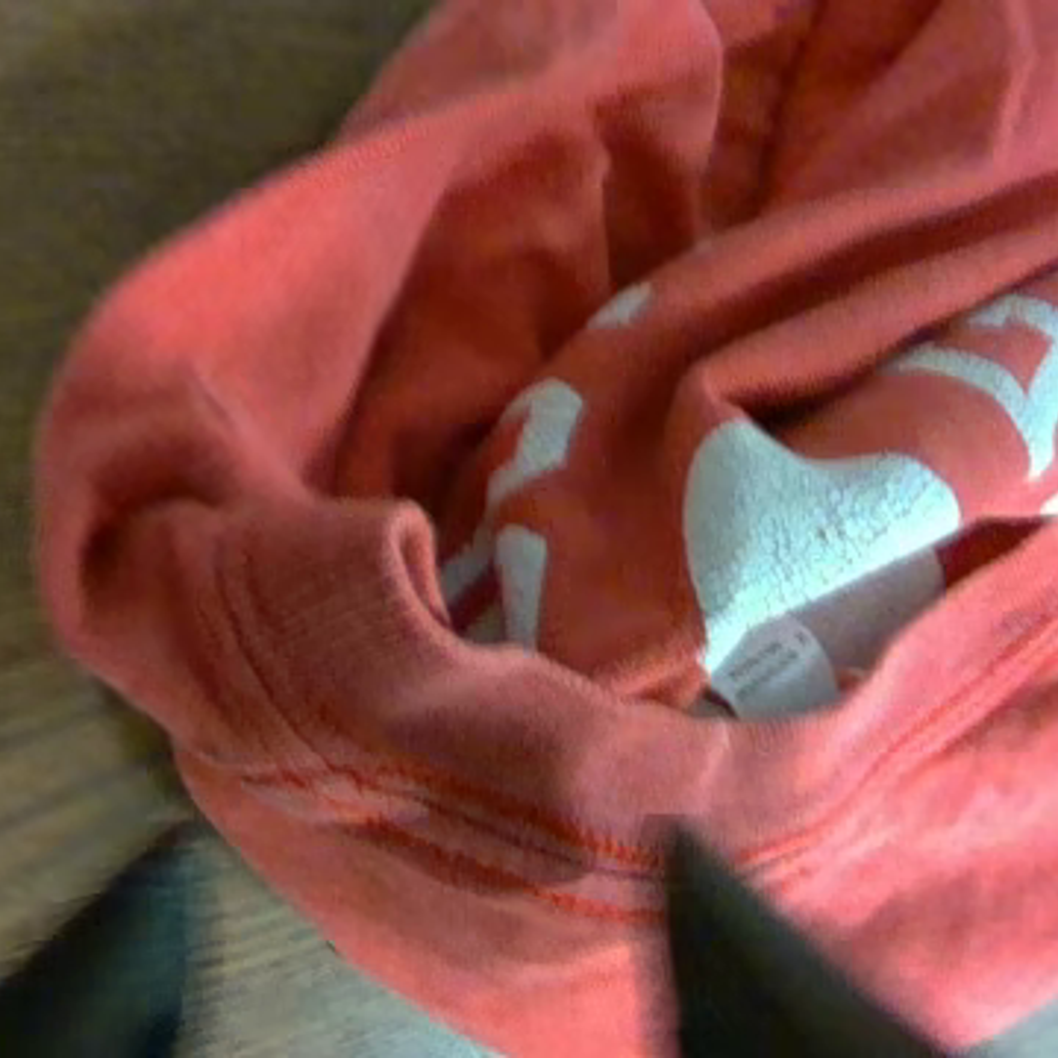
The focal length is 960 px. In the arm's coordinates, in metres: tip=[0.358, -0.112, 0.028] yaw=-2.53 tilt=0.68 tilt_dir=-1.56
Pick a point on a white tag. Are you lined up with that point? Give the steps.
White tag: at (771, 680)
Spot straight below the gripper: (381, 844)
Error right in the picture ≈ 0.066 m
Error up in the picture ≈ 0.015 m
Picture right, in the arm's axes = (cos(yaw), sin(yaw)) = (cos(-2.53), sin(-2.53)) = (-0.819, -0.574)
Picture up, in the arm's axes = (-sin(yaw), cos(yaw)) = (0.574, -0.819)
Move = error right · picture right + error up · picture up = 0.066 · (-0.819, -0.574) + 0.015 · (0.574, -0.819) = (-0.045, -0.050) m
New position = tip + move = (0.358, -0.112) + (-0.045, -0.050) = (0.313, -0.162) m
Distance to move = √((-0.045)² + (-0.050)²) = 0.067 m
Lined up (within 0.02 m)? 0.067 ≥ 0.02, so no
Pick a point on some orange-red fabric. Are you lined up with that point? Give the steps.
Orange-red fabric: at (745, 295)
Spot straight below the gripper: (381, 844)
Error right in the picture ≈ 0.054 m
Error up in the picture ≈ 0.070 m
Picture right, in the arm's axes = (cos(yaw), sin(yaw)) = (cos(-2.53), sin(-2.53)) = (-0.819, -0.574)
Picture up, in the arm's axes = (-sin(yaw), cos(yaw)) = (0.574, -0.819)
Move = error right · picture right + error up · picture up = 0.054 · (-0.819, -0.574) + 0.070 · (0.574, -0.819) = (-0.004, -0.088) m
New position = tip + move = (0.358, -0.112) + (-0.004, -0.088) = (0.354, -0.200) m
Distance to move = √((-0.004)² + (-0.088)²) = 0.088 m
Lined up (within 0.02 m)? 0.088 ≥ 0.02, so no
